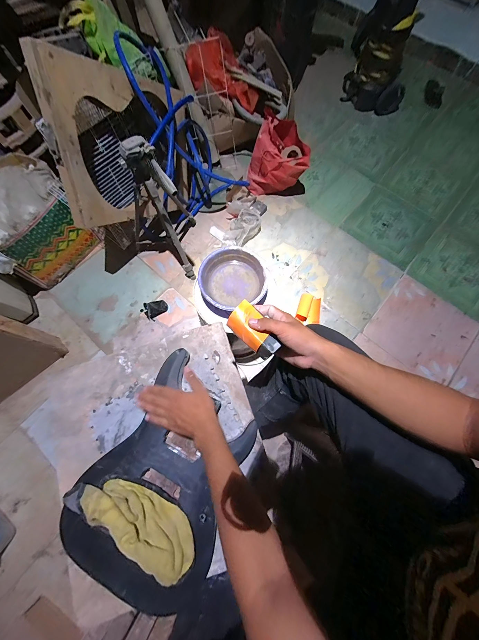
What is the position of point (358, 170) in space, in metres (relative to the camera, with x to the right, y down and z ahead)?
(0.646, -0.810, 1.314)

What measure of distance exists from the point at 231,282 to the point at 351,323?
0.612 meters

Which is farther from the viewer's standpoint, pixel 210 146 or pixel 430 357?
pixel 210 146

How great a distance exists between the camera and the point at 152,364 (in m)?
0.602

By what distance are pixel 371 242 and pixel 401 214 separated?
231 millimetres

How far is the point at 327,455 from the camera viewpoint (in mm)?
594

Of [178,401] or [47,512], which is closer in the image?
[178,401]

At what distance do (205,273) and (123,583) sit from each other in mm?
698

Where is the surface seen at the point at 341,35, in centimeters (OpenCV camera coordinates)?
(68.4, -190.6, 162.4)

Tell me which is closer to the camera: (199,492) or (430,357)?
(199,492)

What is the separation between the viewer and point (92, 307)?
1.070m

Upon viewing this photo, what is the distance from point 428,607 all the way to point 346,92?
2.118 m

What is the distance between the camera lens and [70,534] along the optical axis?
45.2 cm

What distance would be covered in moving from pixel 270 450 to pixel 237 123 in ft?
4.801

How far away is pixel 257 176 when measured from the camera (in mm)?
1209

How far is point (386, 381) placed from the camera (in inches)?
14.17

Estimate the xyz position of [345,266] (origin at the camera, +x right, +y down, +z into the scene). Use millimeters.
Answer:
(505, -254, 1154)

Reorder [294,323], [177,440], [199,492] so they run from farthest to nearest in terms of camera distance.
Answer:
1. [177,440]
2. [199,492]
3. [294,323]

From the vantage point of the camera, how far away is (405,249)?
1162 mm

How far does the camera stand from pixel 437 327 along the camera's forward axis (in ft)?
3.492

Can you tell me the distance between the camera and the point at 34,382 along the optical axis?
3.112 ft

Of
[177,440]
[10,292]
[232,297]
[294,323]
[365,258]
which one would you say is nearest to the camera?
[294,323]

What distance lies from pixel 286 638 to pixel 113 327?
1.052 metres
